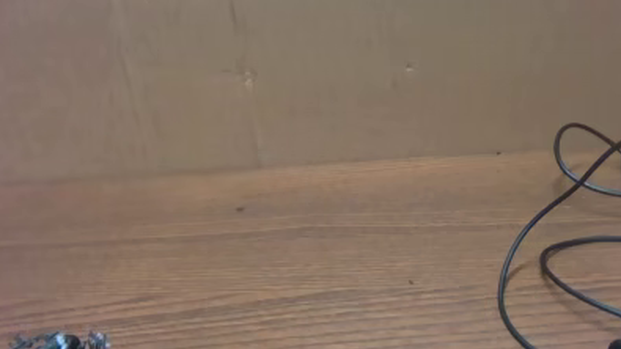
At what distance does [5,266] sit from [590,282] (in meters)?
0.535

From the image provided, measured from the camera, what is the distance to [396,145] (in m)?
0.627

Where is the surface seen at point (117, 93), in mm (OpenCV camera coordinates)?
(-239, -101, 657)

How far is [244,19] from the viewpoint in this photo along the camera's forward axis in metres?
0.596

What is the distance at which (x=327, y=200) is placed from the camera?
558mm

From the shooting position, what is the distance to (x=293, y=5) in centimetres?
58.1

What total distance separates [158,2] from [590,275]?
530mm

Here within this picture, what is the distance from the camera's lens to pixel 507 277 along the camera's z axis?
0.394 m

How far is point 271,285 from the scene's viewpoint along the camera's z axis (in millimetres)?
432

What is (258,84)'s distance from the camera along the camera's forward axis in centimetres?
62.4

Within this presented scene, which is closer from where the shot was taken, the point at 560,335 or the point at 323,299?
the point at 560,335

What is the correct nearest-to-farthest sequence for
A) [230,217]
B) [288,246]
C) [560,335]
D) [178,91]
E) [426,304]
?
[560,335] < [426,304] < [288,246] < [230,217] < [178,91]

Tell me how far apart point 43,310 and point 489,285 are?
371 millimetres

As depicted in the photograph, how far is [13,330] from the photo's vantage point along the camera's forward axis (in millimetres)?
427

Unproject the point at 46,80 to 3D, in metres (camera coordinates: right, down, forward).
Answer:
(-0.328, -0.117, 0.665)

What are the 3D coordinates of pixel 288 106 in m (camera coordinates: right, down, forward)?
(-0.026, -0.084, 0.629)

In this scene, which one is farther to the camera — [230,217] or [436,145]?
[436,145]

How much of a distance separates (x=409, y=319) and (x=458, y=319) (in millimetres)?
35

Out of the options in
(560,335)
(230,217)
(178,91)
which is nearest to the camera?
(560,335)

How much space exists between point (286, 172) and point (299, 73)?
0.400 ft

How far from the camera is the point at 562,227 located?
1.461 feet

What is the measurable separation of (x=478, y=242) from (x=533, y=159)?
0.192 metres

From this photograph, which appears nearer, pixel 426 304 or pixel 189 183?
pixel 426 304
